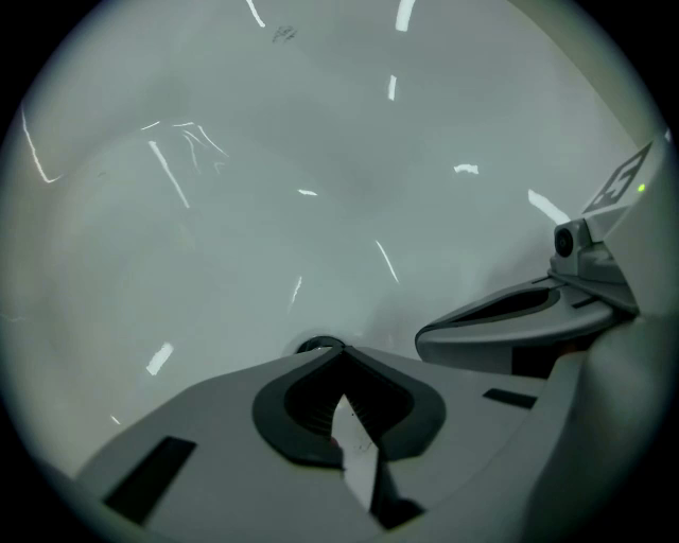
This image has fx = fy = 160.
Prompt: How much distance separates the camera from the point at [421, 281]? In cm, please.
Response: 18.1 cm

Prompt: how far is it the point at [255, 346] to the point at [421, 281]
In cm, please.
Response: 20.8 cm

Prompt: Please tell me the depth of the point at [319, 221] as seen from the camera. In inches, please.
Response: 7.1 in

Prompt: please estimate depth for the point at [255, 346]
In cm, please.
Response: 15.7 cm

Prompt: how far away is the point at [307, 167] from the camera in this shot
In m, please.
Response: 0.188 m

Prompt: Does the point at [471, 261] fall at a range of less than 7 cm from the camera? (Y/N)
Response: N

